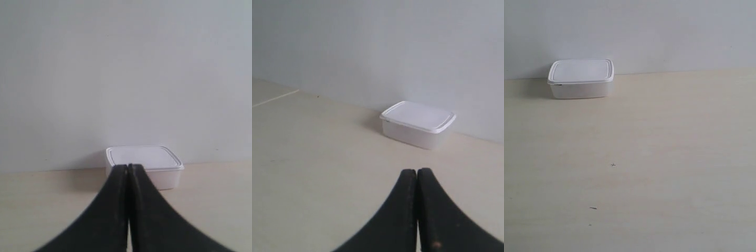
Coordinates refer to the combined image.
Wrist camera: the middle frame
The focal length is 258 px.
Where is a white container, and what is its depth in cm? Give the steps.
Pixel: (418, 124)
Edges: (380, 115), (447, 132)
Size in pixels = √((447 - 380)² + (132 - 115)²) = 69 px
Physical size ≈ 18.6 cm
Distance = focal length · physical size / size in pixels = 258 · 18.6 / 69 = 69.5 cm
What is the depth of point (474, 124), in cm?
70.8
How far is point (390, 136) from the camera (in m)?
0.72
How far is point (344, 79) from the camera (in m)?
0.89
